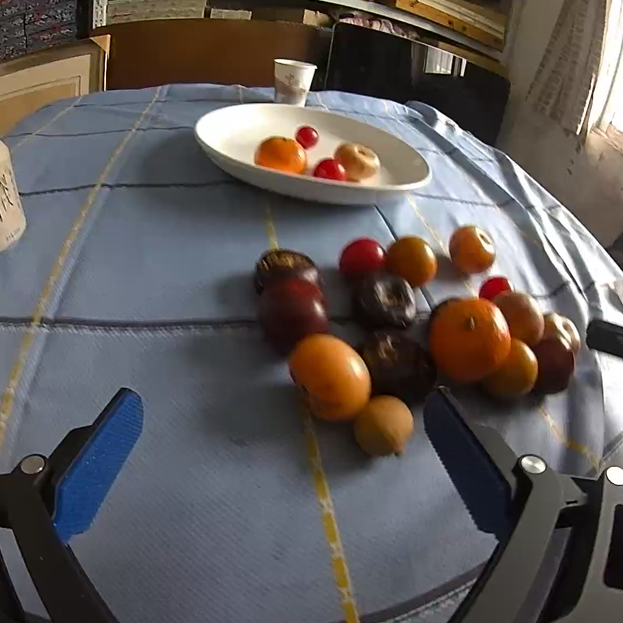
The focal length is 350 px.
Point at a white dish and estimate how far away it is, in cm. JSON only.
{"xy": [229, 134], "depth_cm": 37.1}
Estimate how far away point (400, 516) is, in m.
0.123
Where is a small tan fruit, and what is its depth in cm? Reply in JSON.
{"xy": [383, 427], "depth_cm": 13.8}
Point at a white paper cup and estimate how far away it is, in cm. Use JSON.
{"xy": [292, 75], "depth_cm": 49.3}
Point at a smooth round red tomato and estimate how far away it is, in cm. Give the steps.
Position in the image: (364, 256)
Edges: (339, 269), (383, 247)
Span in pixels = sqrt((383 - 339)^2 + (269 - 247)^2) = 49 px
True span ≈ 3.4 cm
Distance = focal length * true span / span in pixels = 350 * 3.4 / 49 = 24.3 cm
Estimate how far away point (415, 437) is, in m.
0.156
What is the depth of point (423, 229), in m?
0.307
